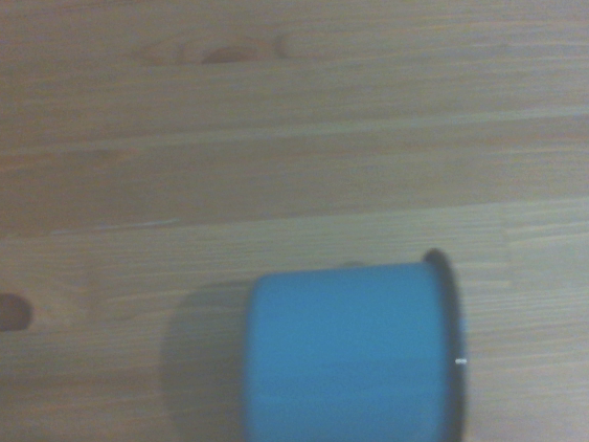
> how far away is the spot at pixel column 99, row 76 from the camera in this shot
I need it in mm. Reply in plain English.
The estimated depth of the spot at pixel column 99, row 76 from the camera is 353mm.
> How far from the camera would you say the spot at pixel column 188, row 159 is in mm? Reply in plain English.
The camera is separated from the spot at pixel column 188, row 159 by 340mm.
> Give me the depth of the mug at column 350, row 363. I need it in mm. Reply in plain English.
The mug at column 350, row 363 lies at roughly 231mm from the camera.
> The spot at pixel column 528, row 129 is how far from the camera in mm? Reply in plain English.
The distance between the lens and the spot at pixel column 528, row 129 is 347mm.
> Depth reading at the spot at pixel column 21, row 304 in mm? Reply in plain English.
The distance from the camera to the spot at pixel column 21, row 304 is 317mm.
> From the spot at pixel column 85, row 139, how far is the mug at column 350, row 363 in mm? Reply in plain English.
The mug at column 350, row 363 lies at a distance from the spot at pixel column 85, row 139 of about 198mm.
